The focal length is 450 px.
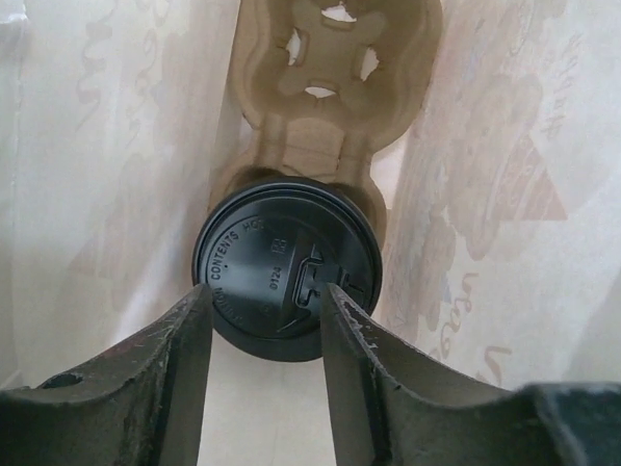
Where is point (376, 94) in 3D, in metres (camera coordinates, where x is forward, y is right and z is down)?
(0.190, 0.027, -0.058)

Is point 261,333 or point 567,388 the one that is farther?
point 261,333

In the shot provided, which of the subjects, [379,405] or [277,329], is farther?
[277,329]

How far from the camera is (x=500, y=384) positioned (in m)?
0.166

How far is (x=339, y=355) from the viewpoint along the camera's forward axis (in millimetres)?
105

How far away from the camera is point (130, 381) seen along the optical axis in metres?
0.072

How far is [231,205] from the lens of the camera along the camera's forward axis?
0.581ft

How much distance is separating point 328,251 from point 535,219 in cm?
7.2

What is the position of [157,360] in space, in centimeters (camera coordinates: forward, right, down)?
(8.4, -2.9, 2.4)

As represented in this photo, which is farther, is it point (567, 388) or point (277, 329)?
point (277, 329)

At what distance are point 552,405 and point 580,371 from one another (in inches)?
5.21

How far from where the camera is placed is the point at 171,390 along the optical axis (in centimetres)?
8.0

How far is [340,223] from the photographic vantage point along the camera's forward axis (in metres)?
0.175

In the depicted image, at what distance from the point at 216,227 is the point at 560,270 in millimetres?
121

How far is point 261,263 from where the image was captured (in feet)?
0.585

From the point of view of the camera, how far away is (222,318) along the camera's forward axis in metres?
0.180

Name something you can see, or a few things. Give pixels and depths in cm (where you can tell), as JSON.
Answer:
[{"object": "black lid", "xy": [287, 266], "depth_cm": 17.7}, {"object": "brown pulp cup carrier", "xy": [337, 63]}]

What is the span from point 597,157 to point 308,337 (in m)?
0.114
